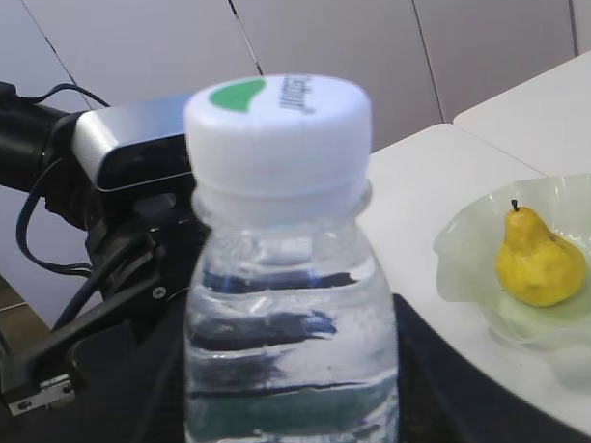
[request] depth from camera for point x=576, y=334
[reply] 40.4cm.
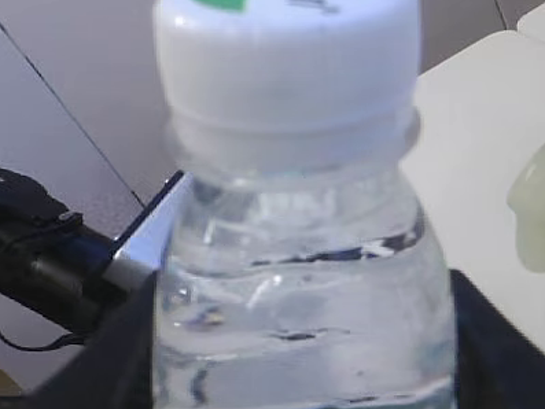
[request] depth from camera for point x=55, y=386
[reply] 8.5cm.
